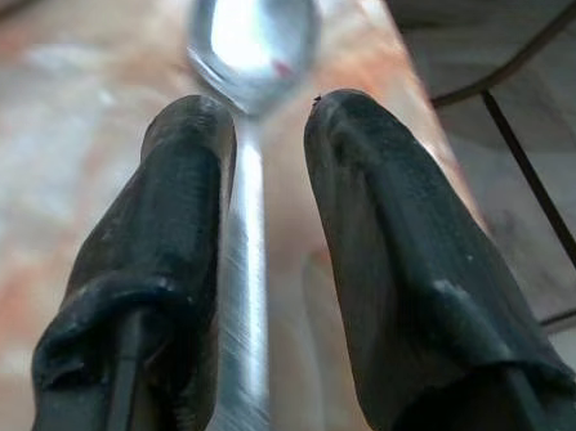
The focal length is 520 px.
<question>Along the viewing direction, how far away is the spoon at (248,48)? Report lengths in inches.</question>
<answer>6.3</answer>
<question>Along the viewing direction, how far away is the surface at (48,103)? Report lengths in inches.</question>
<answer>6.4</answer>
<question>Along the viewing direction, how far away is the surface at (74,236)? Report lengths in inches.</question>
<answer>5.3</answer>
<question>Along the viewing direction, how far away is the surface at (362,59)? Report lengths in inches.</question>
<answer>6.6</answer>
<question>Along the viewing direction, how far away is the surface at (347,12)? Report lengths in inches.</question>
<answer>7.2</answer>
